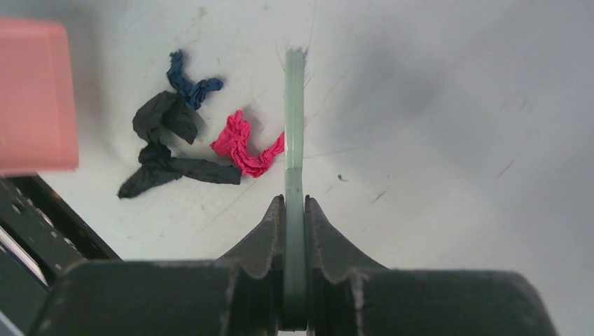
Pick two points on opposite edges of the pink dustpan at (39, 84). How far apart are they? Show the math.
Actual size ≈ 14.6 cm
Opposite edges: (39, 21), (39, 171)
Size in pixels = 171 − 21 = 150 px
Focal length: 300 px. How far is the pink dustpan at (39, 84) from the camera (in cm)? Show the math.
Depth = focal length × actual size ÷ size in pixels = 300 × 14.6 ÷ 150 = 29.2 cm
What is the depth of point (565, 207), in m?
0.33
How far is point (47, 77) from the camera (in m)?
0.30
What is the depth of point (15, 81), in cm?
28.6
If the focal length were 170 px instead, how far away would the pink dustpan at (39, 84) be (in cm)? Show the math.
Depth = focal length × actual size ÷ size in pixels = 170 × 14.6 ÷ 150 = 16.5 cm
